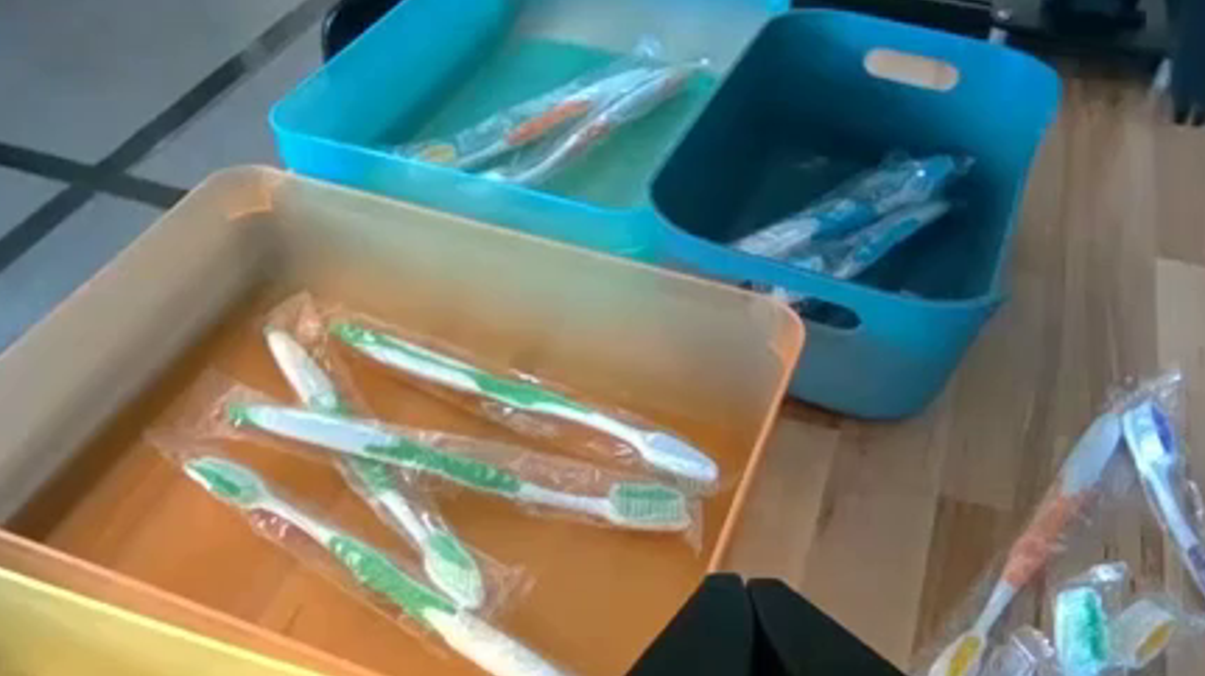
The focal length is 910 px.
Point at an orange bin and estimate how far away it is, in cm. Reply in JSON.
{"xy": [29, 470], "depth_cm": 32.6}
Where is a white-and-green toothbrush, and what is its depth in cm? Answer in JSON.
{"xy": [451, 568], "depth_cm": 31.8}
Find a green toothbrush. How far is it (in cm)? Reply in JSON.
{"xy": [638, 507], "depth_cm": 33.8}
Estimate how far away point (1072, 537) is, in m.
0.35
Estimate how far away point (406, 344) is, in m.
0.39
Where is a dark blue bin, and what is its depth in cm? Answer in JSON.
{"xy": [806, 118], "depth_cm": 48.2}
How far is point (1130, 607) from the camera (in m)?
0.32
